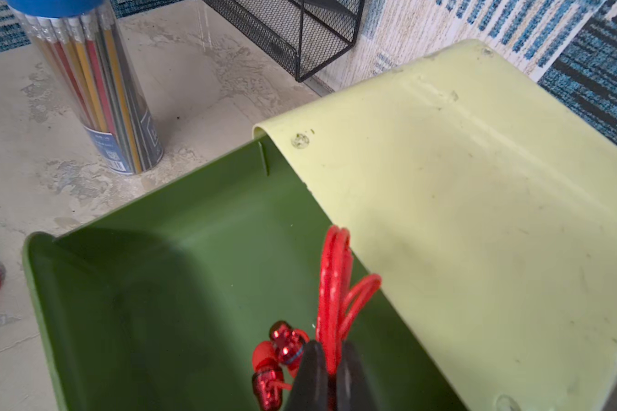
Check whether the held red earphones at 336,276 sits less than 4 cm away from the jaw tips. Yep.
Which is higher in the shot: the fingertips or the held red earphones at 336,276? The held red earphones at 336,276.
